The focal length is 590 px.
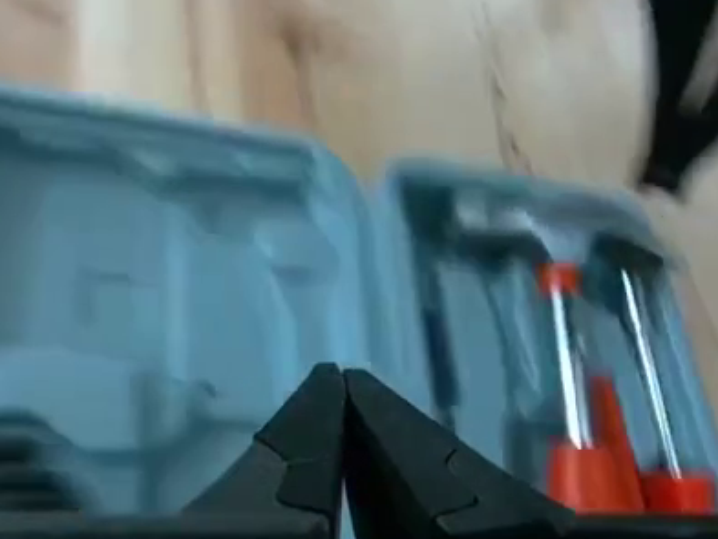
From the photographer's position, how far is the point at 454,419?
18.6cm

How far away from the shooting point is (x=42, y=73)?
0.179 m

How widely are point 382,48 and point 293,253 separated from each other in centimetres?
12.2

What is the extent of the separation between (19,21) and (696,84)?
8.18 inches

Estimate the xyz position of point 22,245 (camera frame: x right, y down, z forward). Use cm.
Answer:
(-8.9, -0.6, 14.7)

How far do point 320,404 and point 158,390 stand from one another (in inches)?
3.03

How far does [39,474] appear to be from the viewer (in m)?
0.125

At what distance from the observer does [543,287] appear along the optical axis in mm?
215

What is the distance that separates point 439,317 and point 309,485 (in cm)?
13.9

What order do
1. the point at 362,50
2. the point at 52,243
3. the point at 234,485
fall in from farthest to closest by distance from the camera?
the point at 362,50 → the point at 52,243 → the point at 234,485

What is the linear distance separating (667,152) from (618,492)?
106mm

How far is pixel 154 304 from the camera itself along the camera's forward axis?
15.4 cm

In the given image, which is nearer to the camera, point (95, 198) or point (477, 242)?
point (95, 198)

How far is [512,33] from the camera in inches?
11.84

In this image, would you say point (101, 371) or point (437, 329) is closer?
point (101, 371)

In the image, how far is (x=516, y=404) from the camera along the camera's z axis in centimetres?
19.7

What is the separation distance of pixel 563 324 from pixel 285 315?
0.334 feet

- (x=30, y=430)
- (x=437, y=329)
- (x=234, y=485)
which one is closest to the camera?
(x=234, y=485)

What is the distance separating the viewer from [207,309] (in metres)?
0.160

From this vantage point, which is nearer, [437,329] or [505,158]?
[437,329]

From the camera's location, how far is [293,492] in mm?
61

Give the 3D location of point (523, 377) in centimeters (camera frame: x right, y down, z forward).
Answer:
(5.3, 3.6, 20.1)

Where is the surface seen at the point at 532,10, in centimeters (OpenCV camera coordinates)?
(8.7, -13.2, 31.7)
